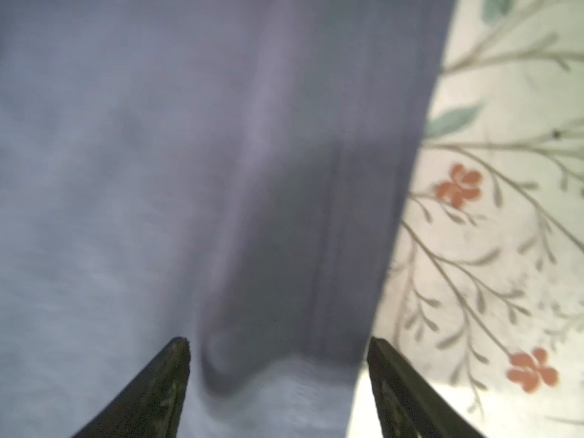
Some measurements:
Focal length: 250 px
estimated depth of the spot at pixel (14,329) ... 3.9 in
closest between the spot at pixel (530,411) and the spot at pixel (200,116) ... the spot at pixel (200,116)
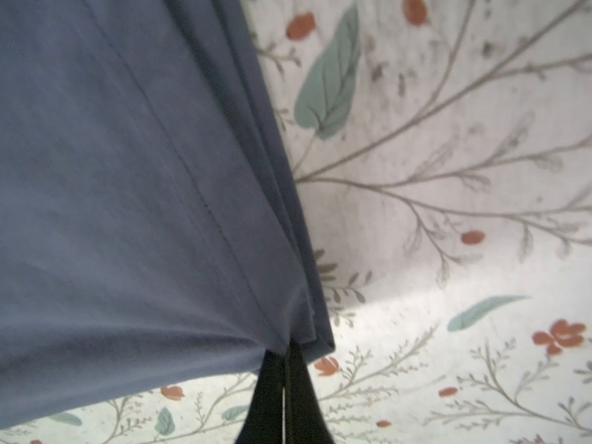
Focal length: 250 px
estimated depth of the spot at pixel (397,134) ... 3.1 in
